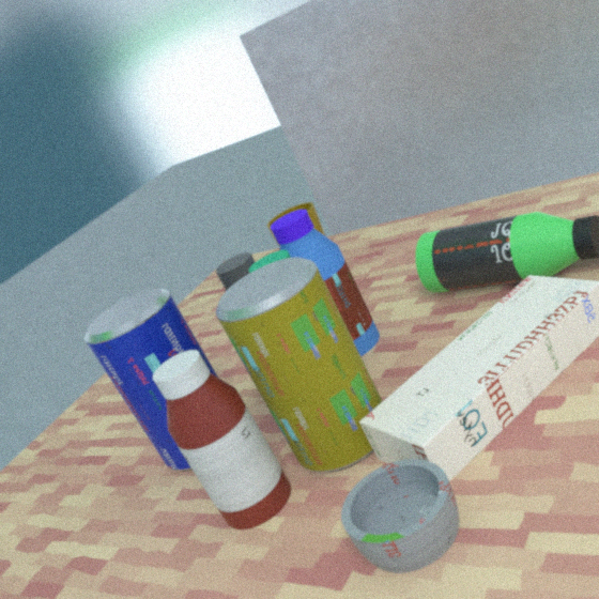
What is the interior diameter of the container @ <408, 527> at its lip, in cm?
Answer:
4.8 cm
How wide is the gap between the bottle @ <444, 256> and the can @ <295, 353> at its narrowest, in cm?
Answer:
13.0 cm
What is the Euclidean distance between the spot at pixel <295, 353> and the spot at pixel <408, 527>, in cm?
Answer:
11.6 cm
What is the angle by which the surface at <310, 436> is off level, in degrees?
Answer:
90 degrees
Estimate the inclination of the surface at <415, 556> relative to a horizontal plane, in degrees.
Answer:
81 degrees
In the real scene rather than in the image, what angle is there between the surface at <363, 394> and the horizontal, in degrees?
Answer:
90 degrees
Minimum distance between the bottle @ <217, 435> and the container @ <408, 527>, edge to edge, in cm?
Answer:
6.6 cm
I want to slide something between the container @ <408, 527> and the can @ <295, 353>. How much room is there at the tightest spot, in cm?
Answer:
4.5 cm
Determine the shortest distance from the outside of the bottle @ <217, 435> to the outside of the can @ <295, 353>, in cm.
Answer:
1.1 cm
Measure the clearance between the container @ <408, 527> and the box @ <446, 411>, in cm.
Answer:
0.3 cm
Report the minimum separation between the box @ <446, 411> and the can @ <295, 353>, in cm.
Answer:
0.5 cm
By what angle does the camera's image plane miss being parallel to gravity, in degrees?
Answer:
21 degrees
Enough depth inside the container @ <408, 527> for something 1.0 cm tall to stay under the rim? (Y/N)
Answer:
Y
